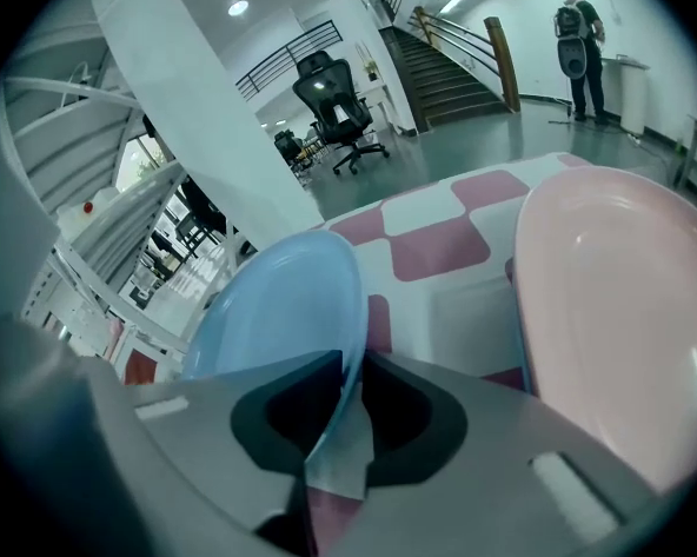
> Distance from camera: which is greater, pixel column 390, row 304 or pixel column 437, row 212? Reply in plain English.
Comparing how far pixel column 390, row 304 and pixel column 437, row 212 are from the camera, the farther is pixel column 437, row 212.
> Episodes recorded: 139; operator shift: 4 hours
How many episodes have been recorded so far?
So far, 139 episodes have been recorded.
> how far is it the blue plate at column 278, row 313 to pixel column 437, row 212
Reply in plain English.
In the real scene, the blue plate at column 278, row 313 and pixel column 437, row 212 are separated by 20.2 centimeters, point to point.
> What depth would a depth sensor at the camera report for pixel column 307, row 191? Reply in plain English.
The camera is separated from pixel column 307, row 191 by 204.7 centimeters.
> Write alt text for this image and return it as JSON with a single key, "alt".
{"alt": "Wide-angle view from a gripper over a checkered surface with two dishes, in a bright room with a staircase"}
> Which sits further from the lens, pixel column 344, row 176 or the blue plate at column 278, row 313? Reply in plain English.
Of the blue plate at column 278, row 313 and pixel column 344, row 176, the more remote from the camera is pixel column 344, row 176.
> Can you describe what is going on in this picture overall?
A gripper is reaching over a checkered surface and has its dark fingertips at the edge of a dish, with another dish nearby. Behind it is a bright indoor space with a staircase, a black swivel chair and white shelving. A person wearing something large on their back stands in the background.
